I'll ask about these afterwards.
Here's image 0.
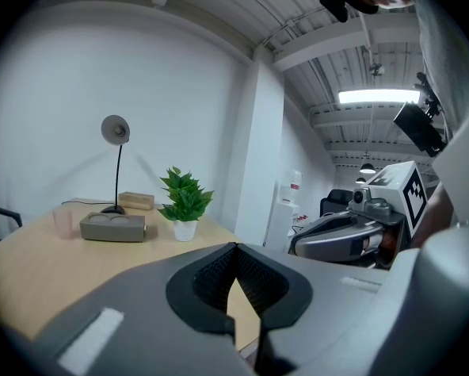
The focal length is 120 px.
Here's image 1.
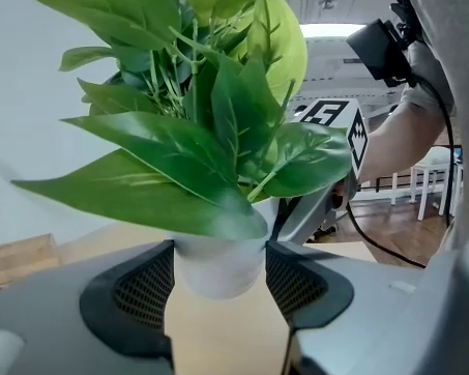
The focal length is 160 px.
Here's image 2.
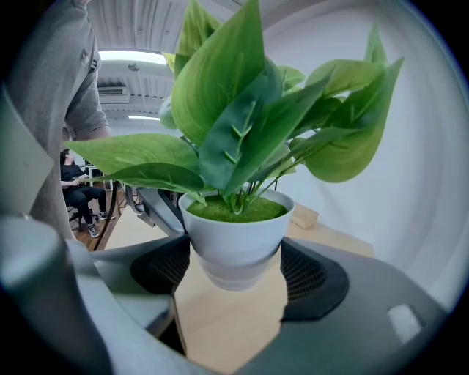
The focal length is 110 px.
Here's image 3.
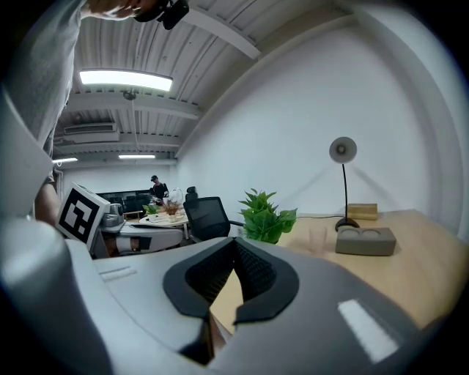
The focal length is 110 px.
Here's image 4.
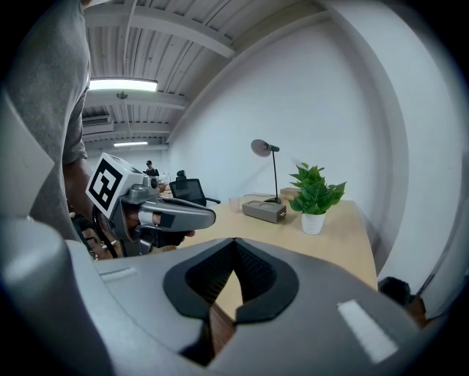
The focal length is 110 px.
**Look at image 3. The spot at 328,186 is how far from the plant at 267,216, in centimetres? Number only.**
72.6

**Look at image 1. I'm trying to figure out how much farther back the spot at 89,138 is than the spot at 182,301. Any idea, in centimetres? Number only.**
21.0

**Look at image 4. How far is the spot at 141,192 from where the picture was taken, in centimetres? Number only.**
12.1

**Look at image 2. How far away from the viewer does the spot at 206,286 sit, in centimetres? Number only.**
20.6

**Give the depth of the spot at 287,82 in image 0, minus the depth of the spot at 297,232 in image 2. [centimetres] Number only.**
101.5

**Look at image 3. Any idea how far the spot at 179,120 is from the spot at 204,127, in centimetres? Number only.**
89.2

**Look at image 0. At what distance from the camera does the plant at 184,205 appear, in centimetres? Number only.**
40.9

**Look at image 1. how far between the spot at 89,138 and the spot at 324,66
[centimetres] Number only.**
389.7

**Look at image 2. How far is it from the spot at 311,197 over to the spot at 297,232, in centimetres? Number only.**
26.2

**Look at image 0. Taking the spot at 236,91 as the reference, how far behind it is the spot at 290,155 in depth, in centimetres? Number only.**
77.6

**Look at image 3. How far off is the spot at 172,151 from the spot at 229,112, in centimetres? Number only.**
378.2

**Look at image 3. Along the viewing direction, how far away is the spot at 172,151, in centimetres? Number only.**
424.2

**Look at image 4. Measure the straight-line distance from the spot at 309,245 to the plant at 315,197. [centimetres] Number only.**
17.1

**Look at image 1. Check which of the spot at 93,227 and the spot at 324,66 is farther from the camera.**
spot at 324,66

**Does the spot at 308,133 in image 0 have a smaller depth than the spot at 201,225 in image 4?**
no

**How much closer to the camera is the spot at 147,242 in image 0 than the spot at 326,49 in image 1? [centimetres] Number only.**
145.9

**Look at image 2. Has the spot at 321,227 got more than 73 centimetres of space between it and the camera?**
no

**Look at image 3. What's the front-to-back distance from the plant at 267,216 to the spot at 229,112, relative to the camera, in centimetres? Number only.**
116.4

